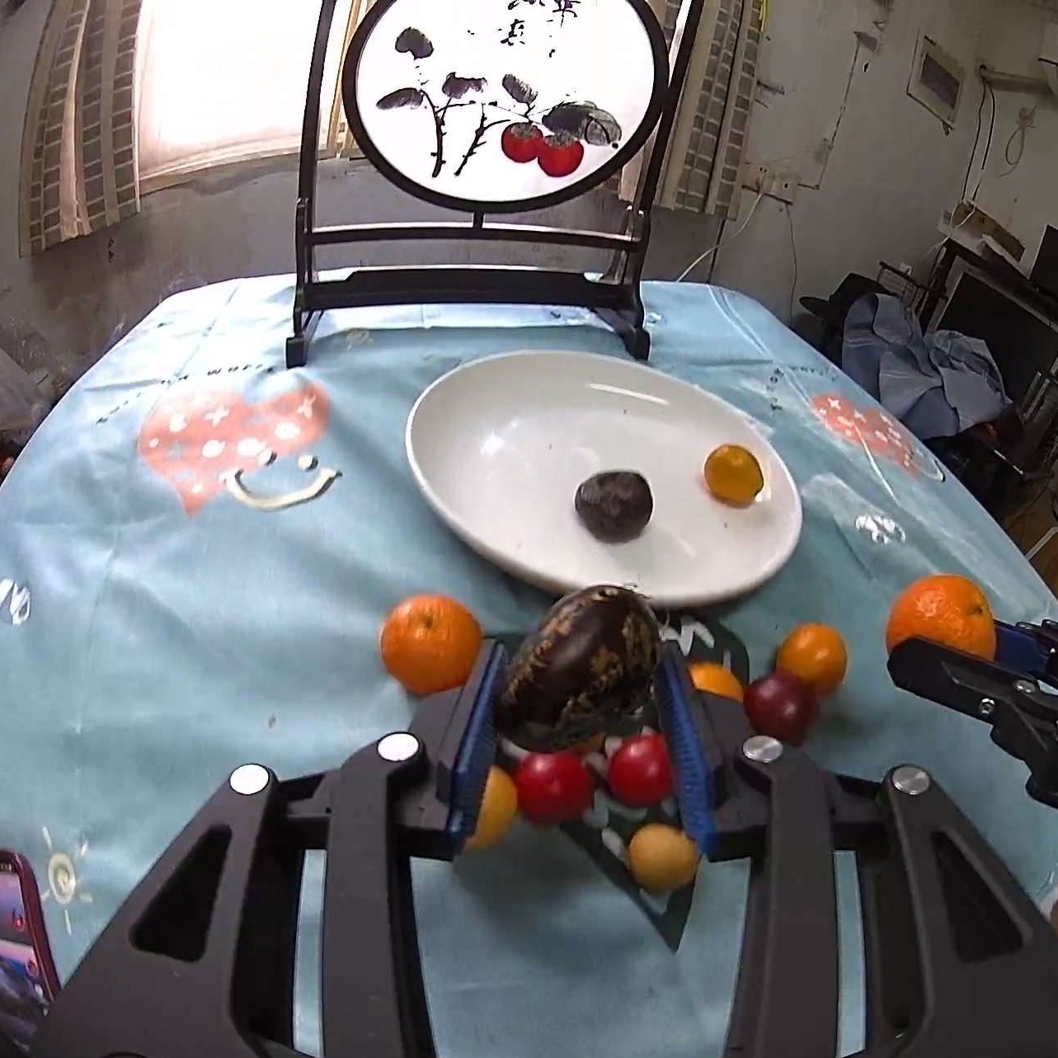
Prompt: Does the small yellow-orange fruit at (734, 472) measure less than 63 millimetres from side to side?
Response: Yes

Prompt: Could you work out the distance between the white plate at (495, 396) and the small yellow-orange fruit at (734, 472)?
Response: 179 millimetres or so.

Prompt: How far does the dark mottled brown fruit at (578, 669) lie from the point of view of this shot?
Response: Around 92 millimetres.

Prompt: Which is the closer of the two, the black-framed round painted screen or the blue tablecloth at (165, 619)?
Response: Closer: the blue tablecloth

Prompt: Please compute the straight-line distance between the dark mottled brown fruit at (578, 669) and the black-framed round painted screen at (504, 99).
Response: Somewhere around 492 millimetres.

